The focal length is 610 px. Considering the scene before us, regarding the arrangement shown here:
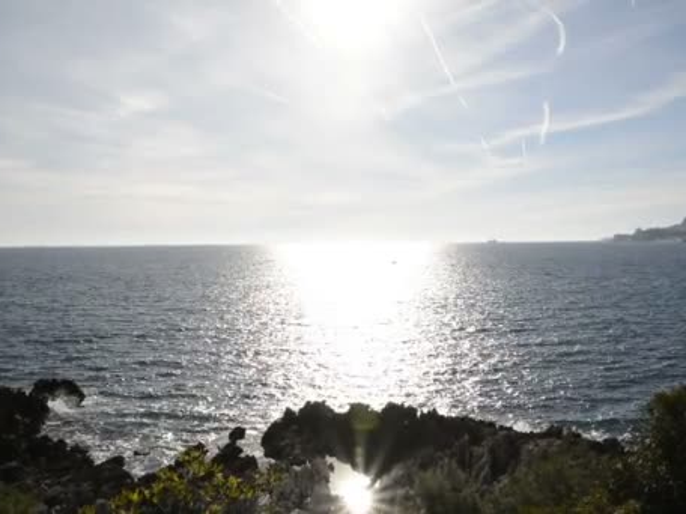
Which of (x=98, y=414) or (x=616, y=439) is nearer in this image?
(x=616, y=439)

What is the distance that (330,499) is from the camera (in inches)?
922

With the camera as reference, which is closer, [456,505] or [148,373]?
[456,505]

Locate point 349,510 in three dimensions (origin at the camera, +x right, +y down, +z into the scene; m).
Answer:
(0.29, 10.34, 24.84)

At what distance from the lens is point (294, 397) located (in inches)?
1946

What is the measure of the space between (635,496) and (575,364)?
143 feet

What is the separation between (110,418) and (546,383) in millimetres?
33624

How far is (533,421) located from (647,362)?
67.0 ft

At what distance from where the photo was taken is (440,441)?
112ft

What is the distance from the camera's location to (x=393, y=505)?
69.8 ft

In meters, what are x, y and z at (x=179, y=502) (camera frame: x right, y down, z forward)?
(-3.82, 5.76, 14.39)

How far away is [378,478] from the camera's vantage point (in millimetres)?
31020

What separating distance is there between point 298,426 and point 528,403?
17745 mm

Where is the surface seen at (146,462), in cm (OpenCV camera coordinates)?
(-1091, 1144, 3428)

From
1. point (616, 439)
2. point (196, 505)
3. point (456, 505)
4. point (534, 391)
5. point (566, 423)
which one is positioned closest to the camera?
point (196, 505)

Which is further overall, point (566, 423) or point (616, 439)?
point (566, 423)

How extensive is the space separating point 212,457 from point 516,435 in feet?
55.7

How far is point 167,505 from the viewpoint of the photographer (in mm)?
14347

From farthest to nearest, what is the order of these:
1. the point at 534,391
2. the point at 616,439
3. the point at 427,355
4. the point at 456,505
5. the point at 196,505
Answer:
the point at 427,355
the point at 534,391
the point at 616,439
the point at 456,505
the point at 196,505

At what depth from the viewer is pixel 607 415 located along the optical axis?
40.7 metres

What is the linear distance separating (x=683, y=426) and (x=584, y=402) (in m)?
30.6

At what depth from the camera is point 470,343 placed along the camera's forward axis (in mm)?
71021

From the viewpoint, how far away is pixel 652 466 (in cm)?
1509
